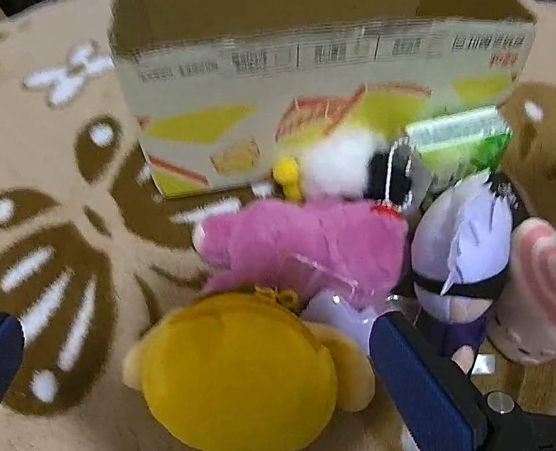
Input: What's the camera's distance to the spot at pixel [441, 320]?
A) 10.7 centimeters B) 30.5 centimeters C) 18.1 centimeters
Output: C
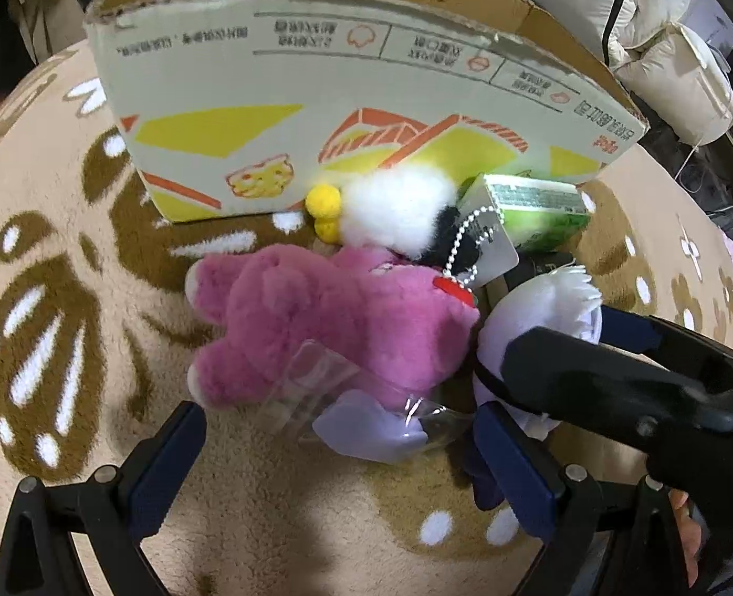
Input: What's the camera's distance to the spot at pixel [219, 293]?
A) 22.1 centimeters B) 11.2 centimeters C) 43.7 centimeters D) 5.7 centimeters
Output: B
